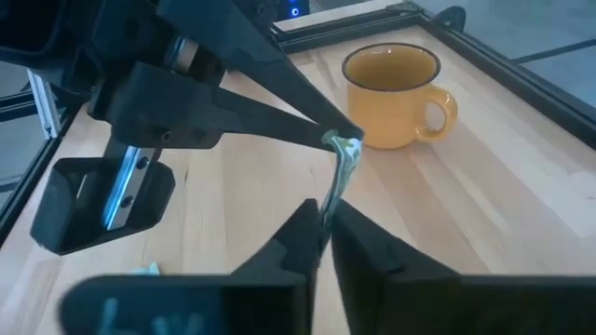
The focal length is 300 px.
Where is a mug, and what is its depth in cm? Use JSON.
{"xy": [389, 70], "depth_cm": 38.6}
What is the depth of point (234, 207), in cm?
35.9
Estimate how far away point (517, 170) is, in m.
0.336
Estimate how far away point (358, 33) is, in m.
0.625
